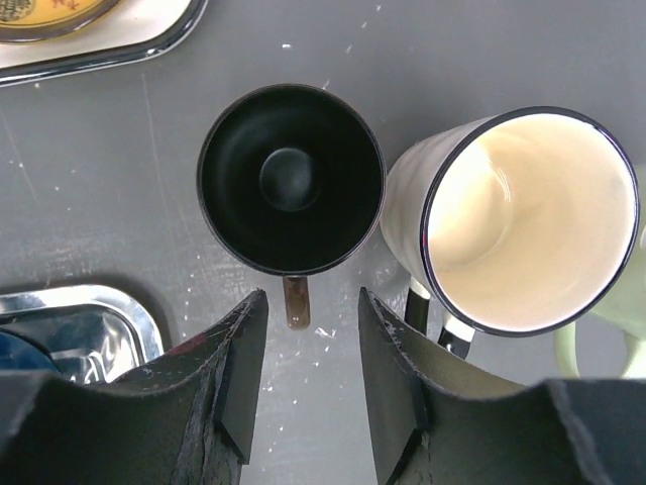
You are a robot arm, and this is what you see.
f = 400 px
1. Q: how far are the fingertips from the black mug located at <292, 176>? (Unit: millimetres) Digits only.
88
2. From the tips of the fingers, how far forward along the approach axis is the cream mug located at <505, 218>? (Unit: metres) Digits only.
0.079
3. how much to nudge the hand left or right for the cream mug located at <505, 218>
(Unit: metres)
right 0.110
